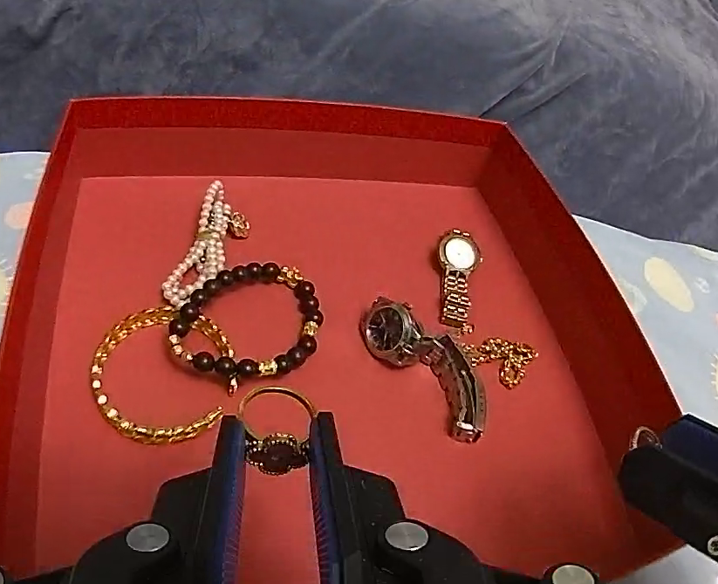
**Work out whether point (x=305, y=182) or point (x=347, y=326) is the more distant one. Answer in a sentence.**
The farther one is point (x=305, y=182).

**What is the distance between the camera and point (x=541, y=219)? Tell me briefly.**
27.1 centimetres from the camera.

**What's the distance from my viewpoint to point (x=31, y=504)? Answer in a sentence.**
The depth is 14.3 centimetres.

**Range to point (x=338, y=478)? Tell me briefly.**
Estimated at 9.4 centimetres.

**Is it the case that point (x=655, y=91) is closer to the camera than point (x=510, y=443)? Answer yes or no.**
no

